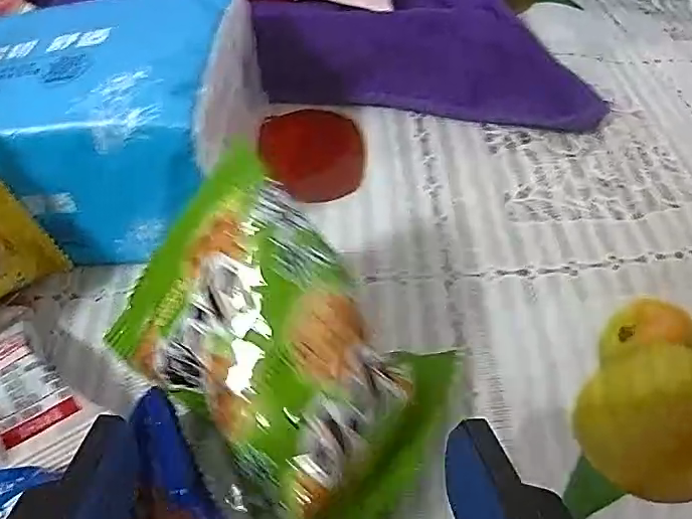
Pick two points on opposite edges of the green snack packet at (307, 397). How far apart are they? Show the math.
True span ≈ 7.9 cm
Edges: (160, 247), (402, 493)
Span in pixels = √((402 − 160)² + (493 − 247)²) = 345 px
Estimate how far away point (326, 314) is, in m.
0.124
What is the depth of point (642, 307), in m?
0.165
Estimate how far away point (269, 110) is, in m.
0.243
